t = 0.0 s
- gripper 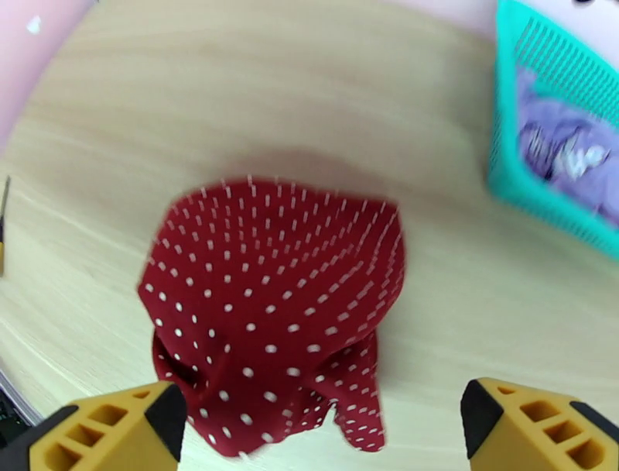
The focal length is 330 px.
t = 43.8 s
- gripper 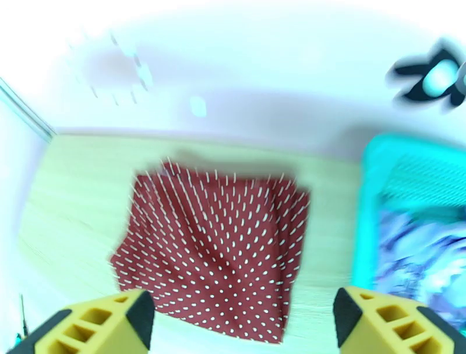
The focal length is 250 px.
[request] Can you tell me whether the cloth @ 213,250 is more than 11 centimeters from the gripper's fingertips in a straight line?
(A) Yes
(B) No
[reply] A
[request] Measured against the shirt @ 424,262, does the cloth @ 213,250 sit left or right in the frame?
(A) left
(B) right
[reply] A
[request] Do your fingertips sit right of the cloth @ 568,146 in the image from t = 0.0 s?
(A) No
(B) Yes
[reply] A
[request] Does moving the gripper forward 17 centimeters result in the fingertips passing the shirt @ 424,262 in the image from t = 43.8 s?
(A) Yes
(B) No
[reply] A
